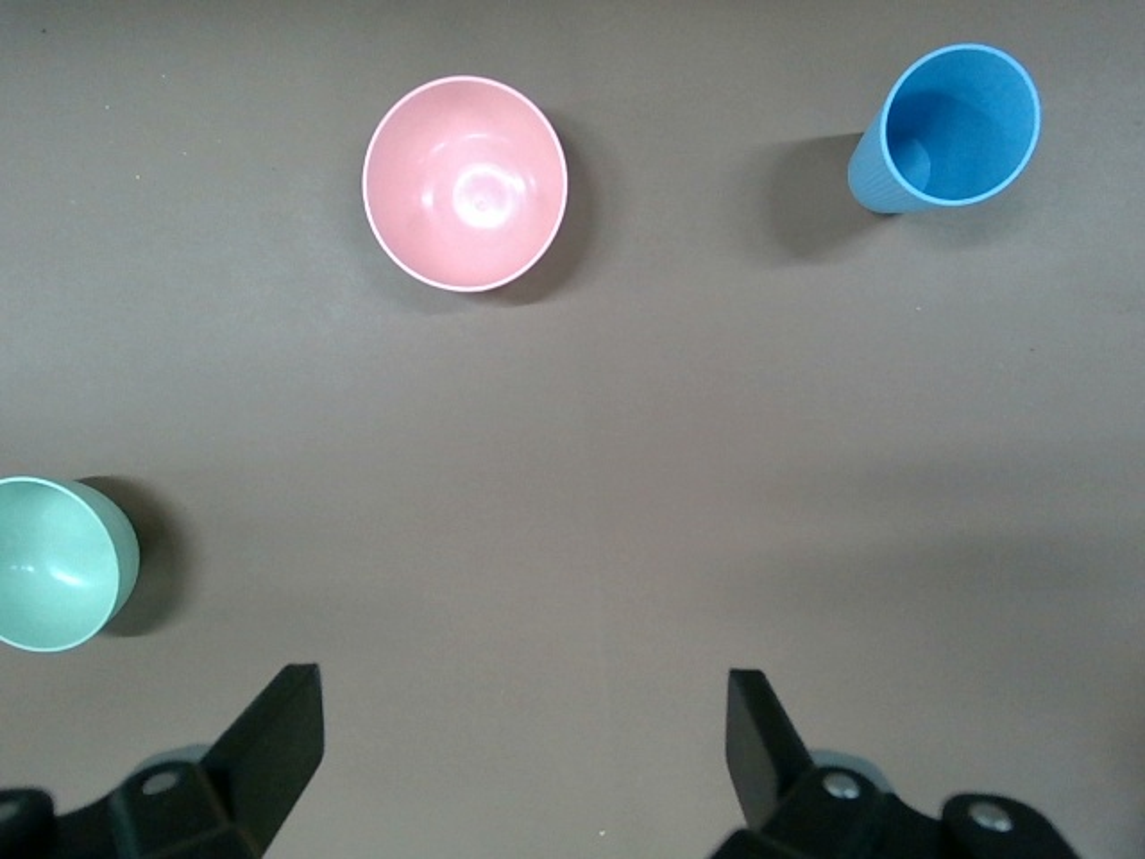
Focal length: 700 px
Suppose you trimmed away the left half of the picture. Would most of the sky-blue plastic cup at (952, 135) remain?
A) yes
B) no
Answer: A)
In normalised coordinates running from -1 at the left edge to +1 at the right edge, is the green bowl at (68, 546)'s horizontal coordinate positive or negative?
A) negative
B) positive
Answer: A)
Does moving the green bowl at (68, 546) to the image centre require decreasing its x-coordinate?
A) no
B) yes
Answer: A)
